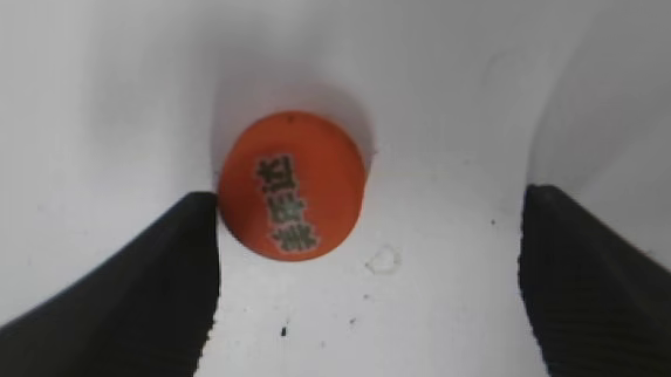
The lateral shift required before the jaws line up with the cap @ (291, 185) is 0.6 inches to the left.
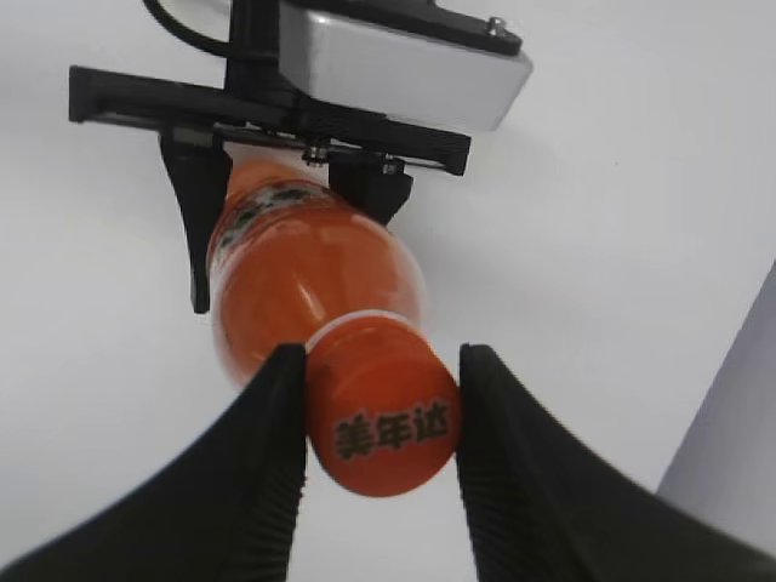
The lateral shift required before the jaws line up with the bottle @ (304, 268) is 0.8 inches to the left.
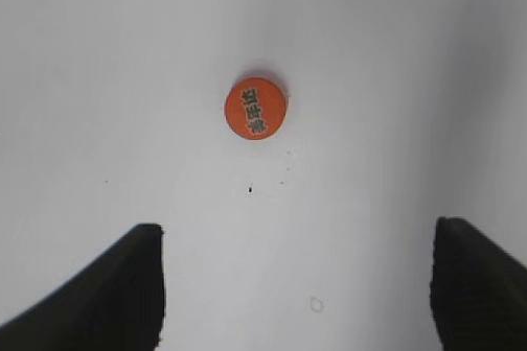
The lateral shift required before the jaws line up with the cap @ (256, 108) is 0.7 inches to the left.
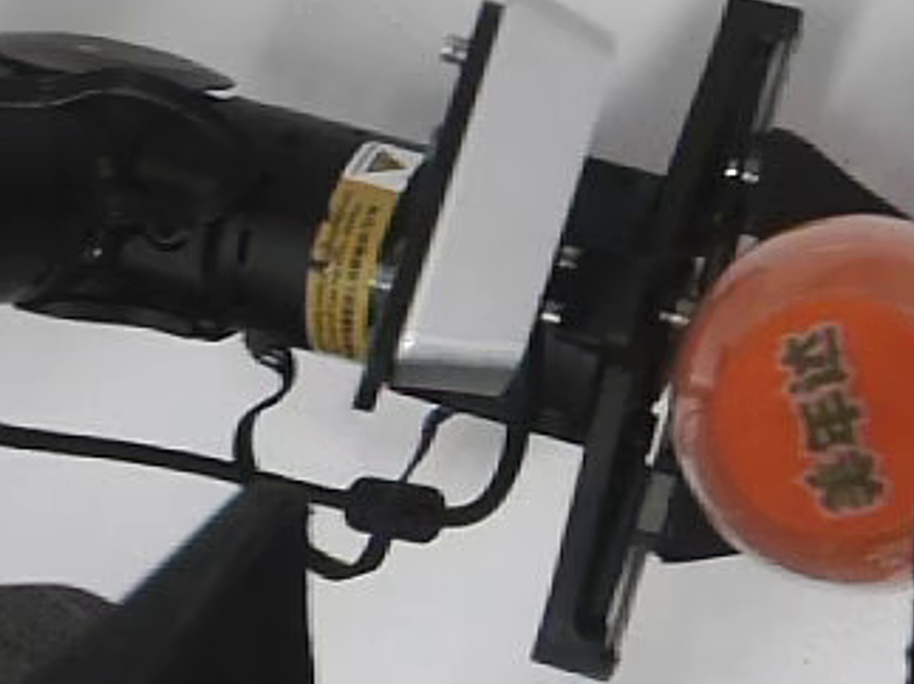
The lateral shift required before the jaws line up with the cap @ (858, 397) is 1.1 inches to the right.
